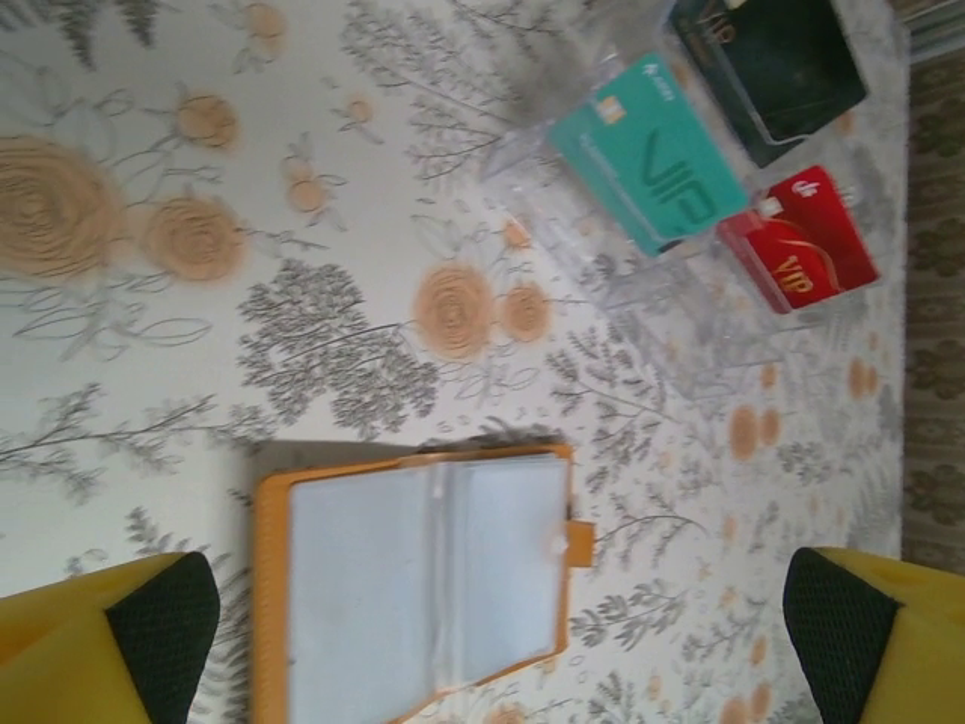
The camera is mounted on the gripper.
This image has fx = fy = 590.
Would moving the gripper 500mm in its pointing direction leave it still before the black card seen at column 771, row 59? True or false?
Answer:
false
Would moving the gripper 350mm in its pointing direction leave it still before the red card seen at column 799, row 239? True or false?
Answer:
false
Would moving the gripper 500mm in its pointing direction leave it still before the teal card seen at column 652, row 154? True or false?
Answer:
false
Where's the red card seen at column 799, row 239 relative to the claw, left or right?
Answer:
right
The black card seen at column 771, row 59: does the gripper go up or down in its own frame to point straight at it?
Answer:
up
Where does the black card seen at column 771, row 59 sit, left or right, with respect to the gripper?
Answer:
right
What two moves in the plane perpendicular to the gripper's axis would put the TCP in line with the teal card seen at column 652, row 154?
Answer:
7.1cm to the right, then 4.2cm up
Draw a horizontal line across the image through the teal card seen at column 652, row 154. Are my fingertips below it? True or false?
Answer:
true
